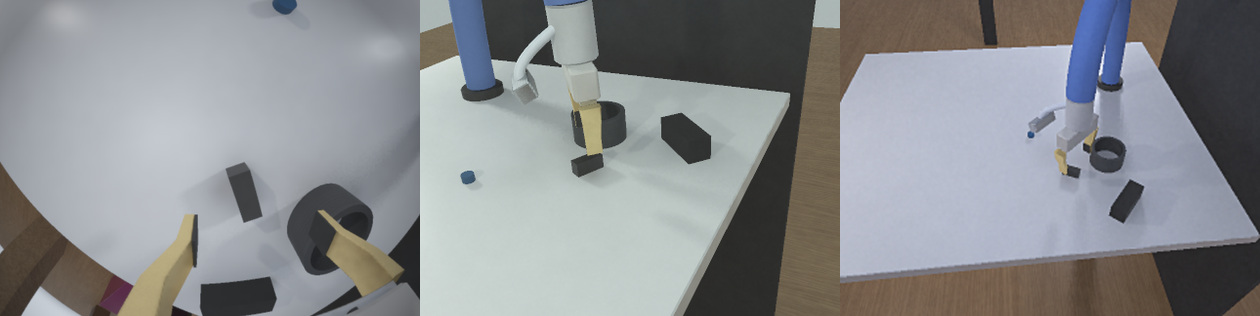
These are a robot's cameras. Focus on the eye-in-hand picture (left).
1. The cap: lateral and vertical shift needed to align the TCP? A rough figure will do.
28 millimeters right, 181 millimeters up
2. how far from the roll of tape are the gripper tips right now
A rough figure will do.
75 millimeters
3. how much to nudge the hand left or right for the block at [244, 191]
A rough figure will do.
7 millimeters left
4. Robot self-check: advance 60 millimeters in gripper direction; still short of the cap?
No
5. In the gripper's frame, what's the up/down move from the current aim to the block at [244, 191]? A rough figure will do.
13 millimeters up
6. How far must the jaws travel forward to reach the level of the block at [244, 191]? A rough figure will do.
29 millimeters
